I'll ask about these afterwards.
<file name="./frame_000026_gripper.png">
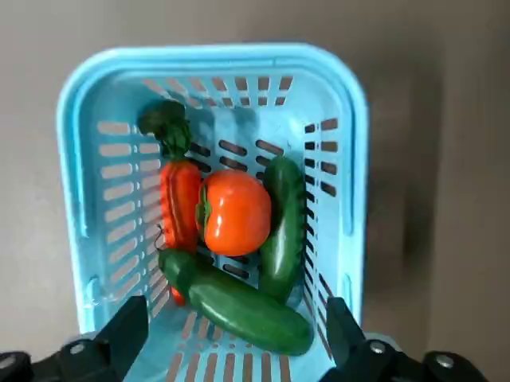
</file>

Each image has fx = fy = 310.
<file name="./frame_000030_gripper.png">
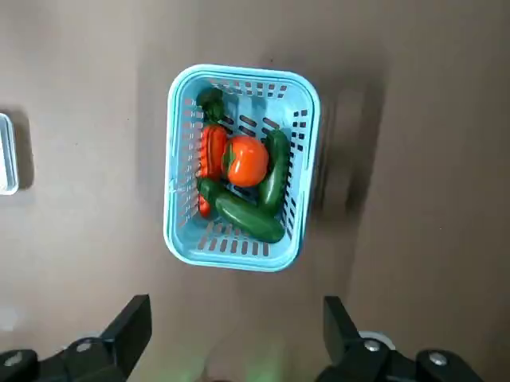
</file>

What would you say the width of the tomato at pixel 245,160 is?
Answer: 0.077 meters
